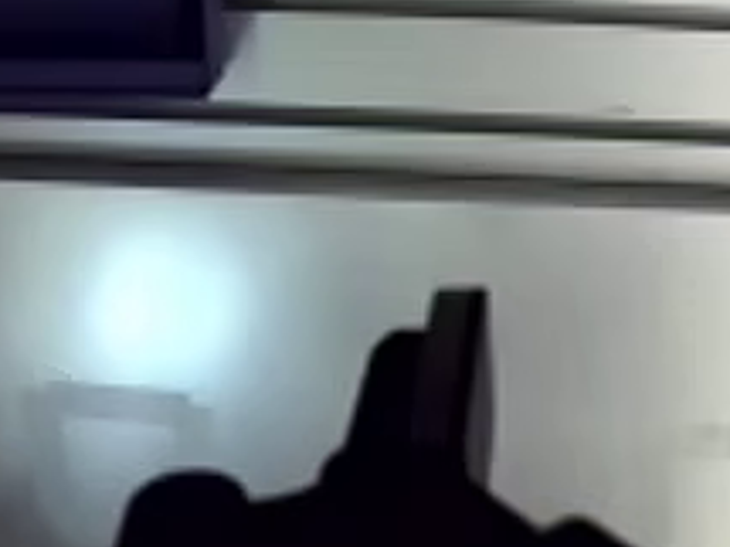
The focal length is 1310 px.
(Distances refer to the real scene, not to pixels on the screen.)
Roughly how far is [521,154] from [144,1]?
0.561 ft

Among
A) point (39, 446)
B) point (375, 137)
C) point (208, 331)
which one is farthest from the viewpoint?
point (39, 446)

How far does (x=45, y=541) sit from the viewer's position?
2.166ft

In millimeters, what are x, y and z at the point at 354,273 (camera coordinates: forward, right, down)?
(568, -4, 0)

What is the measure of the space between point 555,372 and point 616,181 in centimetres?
9.2

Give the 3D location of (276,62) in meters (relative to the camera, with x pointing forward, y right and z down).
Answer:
(0.541, -0.038, -0.087)

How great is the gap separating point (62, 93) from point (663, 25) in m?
0.250

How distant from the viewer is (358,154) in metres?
0.555

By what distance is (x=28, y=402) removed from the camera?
0.621 metres

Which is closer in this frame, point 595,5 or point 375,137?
point 595,5

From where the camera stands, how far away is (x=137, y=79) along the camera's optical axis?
1.713ft

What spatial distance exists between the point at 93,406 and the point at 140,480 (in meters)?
0.046

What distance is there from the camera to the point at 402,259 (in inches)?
22.13

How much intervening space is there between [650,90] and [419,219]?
111mm

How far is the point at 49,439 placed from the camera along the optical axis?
2.065 ft

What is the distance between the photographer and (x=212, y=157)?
0.564 metres

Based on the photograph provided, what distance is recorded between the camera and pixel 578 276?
1.826 feet

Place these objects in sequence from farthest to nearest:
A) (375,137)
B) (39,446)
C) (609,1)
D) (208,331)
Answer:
(39,446)
(208,331)
(375,137)
(609,1)

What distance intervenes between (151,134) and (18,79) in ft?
0.214

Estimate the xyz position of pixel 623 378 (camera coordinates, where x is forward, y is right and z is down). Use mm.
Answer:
(577, 115, 48)

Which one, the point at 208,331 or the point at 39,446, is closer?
the point at 208,331

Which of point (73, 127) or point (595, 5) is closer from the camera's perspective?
point (595, 5)

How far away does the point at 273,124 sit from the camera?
55.5 cm
